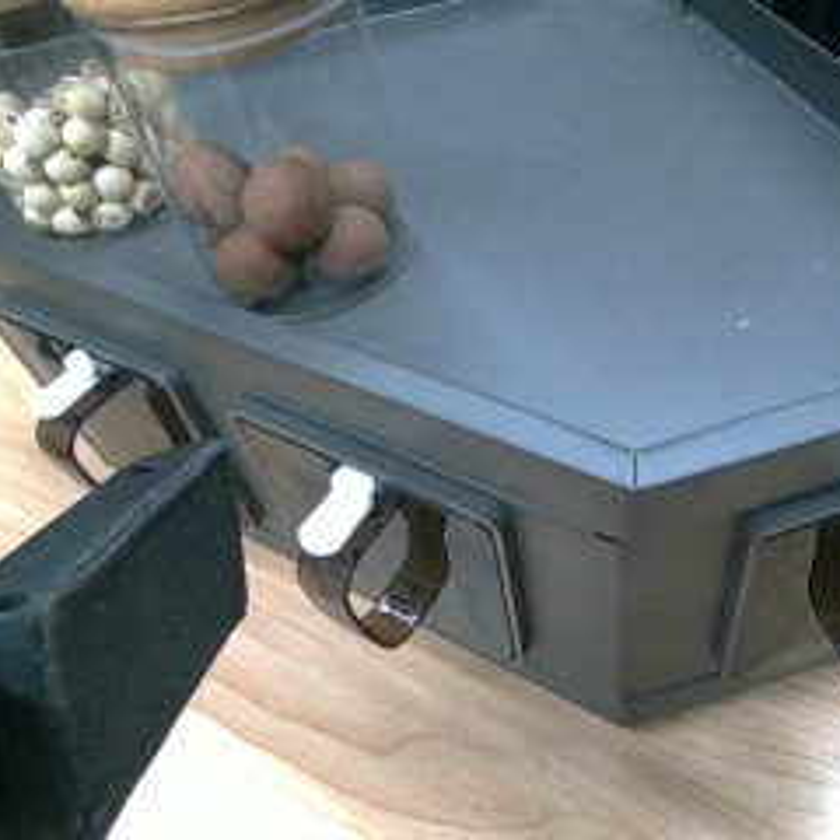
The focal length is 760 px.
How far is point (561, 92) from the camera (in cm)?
28.6
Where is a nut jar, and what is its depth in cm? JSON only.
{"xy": [246, 75], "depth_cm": 16.4}
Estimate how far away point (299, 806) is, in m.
0.243
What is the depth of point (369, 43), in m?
0.188
